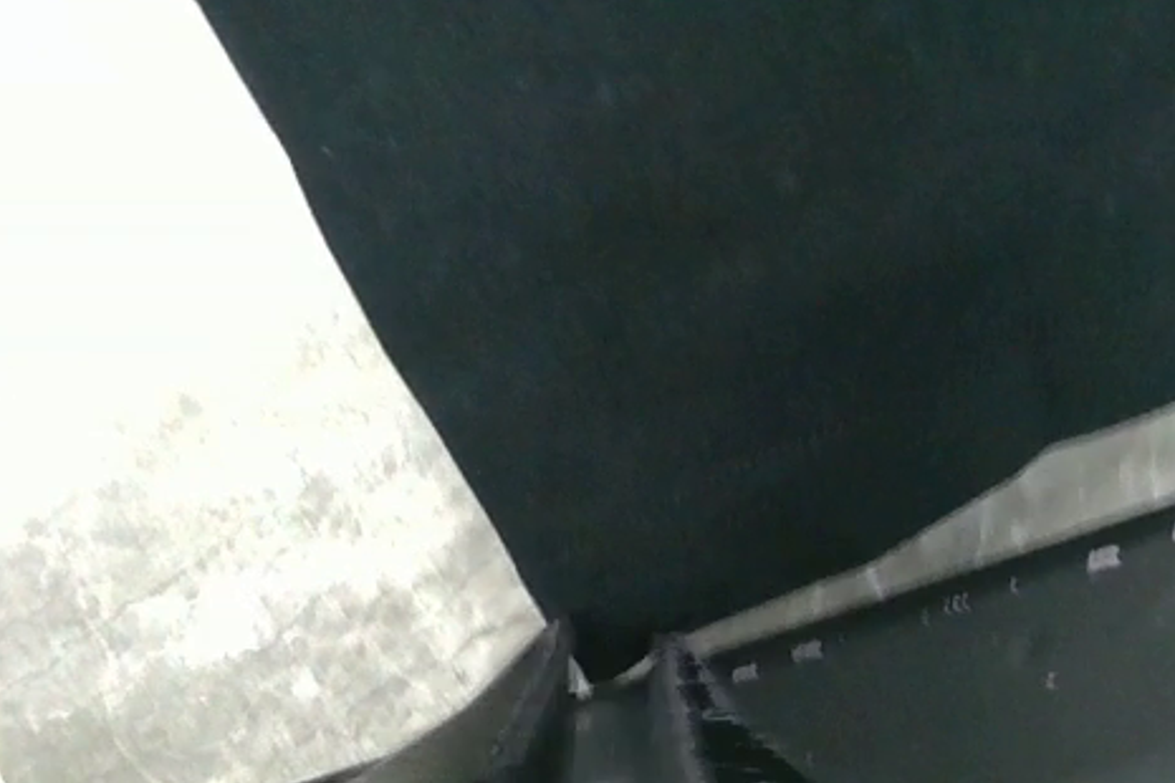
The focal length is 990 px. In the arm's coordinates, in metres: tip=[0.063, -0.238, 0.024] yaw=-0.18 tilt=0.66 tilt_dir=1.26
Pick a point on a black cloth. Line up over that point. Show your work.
Black cloth: at (746, 236)
Spot straight below the gripper: (605, 618)
Offset right in the picture ≈ 0.020 m
Offset up in the picture ≈ 0.062 m
Picture right, in the arm's axes = (cos(yaw), sin(yaw)) = (cos(-0.18), sin(-0.18)) = (0.984, -0.179)
Picture up, in the arm's axes = (-sin(yaw), cos(yaw)) = (0.179, 0.984)
Move = offset right × picture right + offset up × picture up = 0.020 × (0.984, -0.179) + 0.062 × (0.179, 0.984) = (0.031, 0.057) m
Goal = tip + move = (0.063, -0.238) + (0.031, 0.057) = (0.094, -0.181) m
Distance to move = √(0.031² + 0.057²) = 0.065 m
Lined up before moving (within 0.02 m)? 0.065 ≥ 0.02, so no
